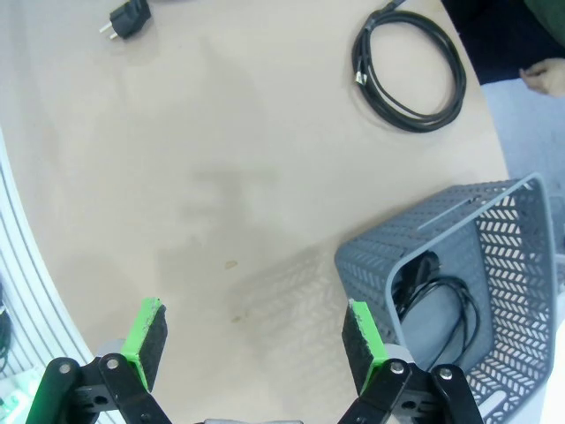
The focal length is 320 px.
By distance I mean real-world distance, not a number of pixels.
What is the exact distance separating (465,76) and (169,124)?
14.70 inches

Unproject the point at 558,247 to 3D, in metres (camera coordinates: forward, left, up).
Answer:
(1.103, -1.297, -0.136)

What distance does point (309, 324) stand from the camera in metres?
0.339

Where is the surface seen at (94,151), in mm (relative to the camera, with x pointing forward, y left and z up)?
(279, 189, 67)

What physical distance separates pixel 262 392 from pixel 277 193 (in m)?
0.227

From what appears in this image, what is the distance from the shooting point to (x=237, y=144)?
1.014ft

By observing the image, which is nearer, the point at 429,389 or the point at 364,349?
the point at 429,389

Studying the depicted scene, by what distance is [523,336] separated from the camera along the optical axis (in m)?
0.338

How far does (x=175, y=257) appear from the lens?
304 mm

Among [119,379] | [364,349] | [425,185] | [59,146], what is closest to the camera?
[119,379]

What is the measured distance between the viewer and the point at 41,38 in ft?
0.819

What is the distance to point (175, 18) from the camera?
0.283 m

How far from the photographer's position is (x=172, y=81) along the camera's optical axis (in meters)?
0.290

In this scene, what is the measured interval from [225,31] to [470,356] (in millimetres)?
541

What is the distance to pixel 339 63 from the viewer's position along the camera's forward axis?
324mm

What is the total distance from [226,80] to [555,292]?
44.1 centimetres

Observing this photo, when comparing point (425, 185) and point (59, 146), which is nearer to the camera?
point (59, 146)

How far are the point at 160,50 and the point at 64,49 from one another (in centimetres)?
11.8

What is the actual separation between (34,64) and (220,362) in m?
0.397

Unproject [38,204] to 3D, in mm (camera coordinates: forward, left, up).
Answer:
(268, 257, 15)

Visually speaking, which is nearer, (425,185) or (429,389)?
(429,389)

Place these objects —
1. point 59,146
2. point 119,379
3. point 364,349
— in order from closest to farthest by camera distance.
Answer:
point 119,379 → point 364,349 → point 59,146

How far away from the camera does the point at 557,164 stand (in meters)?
1.571
